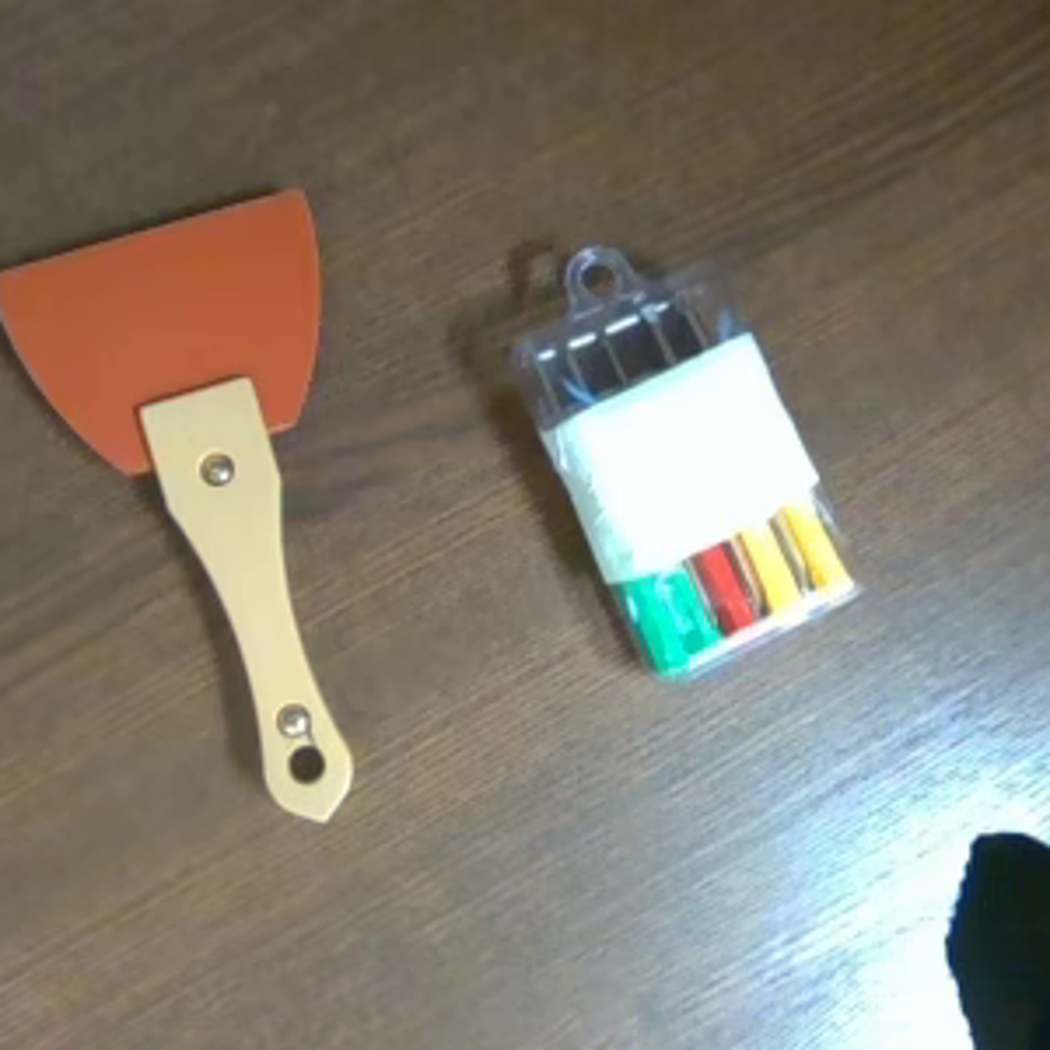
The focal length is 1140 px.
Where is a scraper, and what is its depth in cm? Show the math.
Location: (166, 316)
Edges: (145, 233), (308, 816)
Size in the image = sqrt((308 - 145)^2 + (816 - 233)^2) = 605 px
Actual size ≈ 18.0 cm
Distance = focal length * actual size / size in the image = 1140 * 18.0 / 605 = 33.9 cm
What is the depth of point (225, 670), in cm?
34.1
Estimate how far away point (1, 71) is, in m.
0.367
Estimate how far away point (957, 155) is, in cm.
38.0
